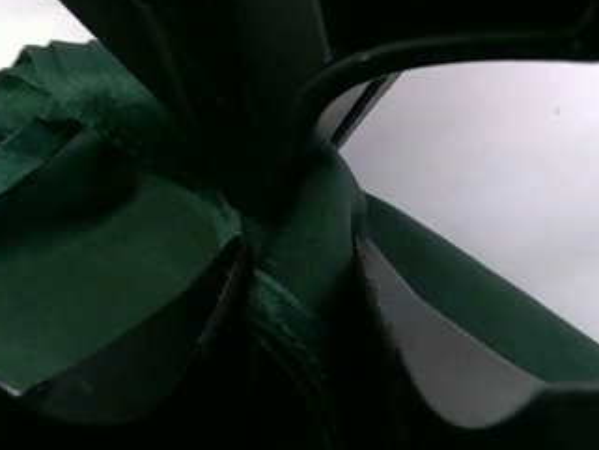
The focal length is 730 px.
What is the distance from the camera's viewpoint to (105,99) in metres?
0.152

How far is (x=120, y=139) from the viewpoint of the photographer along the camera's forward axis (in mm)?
156

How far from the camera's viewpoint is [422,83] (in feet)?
0.696

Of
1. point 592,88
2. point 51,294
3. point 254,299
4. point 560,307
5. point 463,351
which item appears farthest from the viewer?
point 592,88

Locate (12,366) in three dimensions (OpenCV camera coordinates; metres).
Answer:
(-0.057, 0.028, 0.147)

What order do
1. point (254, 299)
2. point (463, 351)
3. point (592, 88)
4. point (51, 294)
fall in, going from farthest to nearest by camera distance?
point (592, 88), point (51, 294), point (254, 299), point (463, 351)

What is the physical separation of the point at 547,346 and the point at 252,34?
10.0 cm

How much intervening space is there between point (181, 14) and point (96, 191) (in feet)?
0.211

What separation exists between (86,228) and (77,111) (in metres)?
0.026

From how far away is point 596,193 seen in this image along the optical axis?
0.210 metres

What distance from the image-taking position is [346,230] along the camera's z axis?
139 millimetres

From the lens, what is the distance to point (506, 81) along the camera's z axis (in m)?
0.219

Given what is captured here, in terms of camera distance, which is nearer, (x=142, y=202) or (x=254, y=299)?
(x=254, y=299)

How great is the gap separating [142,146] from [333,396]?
0.068 meters

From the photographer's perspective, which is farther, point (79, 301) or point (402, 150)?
point (402, 150)

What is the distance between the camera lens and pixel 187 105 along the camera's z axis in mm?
127

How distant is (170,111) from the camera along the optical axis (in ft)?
0.432

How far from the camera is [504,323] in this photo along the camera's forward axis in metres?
0.161

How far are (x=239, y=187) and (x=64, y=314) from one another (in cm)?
4.9

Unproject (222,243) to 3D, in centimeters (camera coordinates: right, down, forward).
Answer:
(-1.6, 0.4, 15.6)

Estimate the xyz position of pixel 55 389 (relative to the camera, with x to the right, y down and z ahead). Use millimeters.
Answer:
(-25, 17, 77)

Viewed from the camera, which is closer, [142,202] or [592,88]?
[142,202]

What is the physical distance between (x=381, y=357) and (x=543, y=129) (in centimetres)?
14.5
